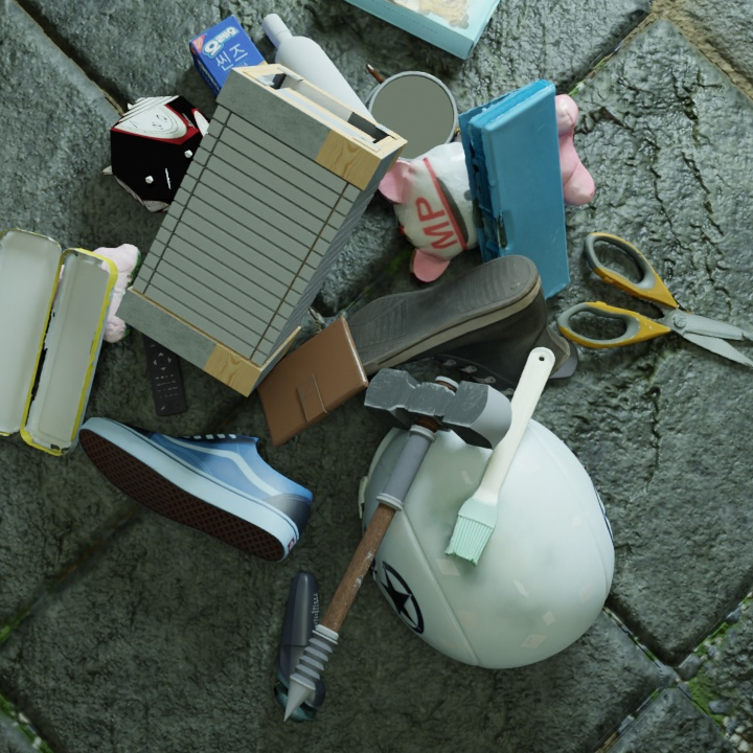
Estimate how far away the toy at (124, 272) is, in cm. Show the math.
Opposite edges: (108, 247), (118, 341)
Actual size ~ 9.7 cm
Apparent size = sqrt((118 - 108)**2 + (341 - 247)**2) = 95 px
Focal length ~ 960 px
Depth = focal length * actual size / apparent size = 960 * 9.7 / 95 = 98.0 cm
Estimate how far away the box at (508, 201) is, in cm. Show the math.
Opposite edges: (531, 82), (547, 297)
Actual size ~ 20.7 cm
Apparent size = sqrt((547 - 531)**2 + (297 - 82)**2) = 216 px
Depth = focal length * actual size / apparent size = 960 * 20.7 / 216 = 92.0 cm
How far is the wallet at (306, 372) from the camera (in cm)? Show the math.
Opposite edges: (343, 314), (273, 446)
Actual size ~ 14.7 cm
Apparent size = sqrt((343 - 273)**2 + (446 - 314)**2) = 149 px
Depth = focal length * actual size / apparent size = 960 * 14.7 / 149 = 94.7 cm
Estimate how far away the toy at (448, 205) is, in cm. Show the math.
Opposite edges: (379, 192), (578, 109)
Actual size ~ 21.7 cm
Apparent size = sqrt((578 - 379)**2 + (192 - 109)**2) = 216 px
Depth = focal length * actual size / apparent size = 960 * 21.7 / 216 = 96.4 cm
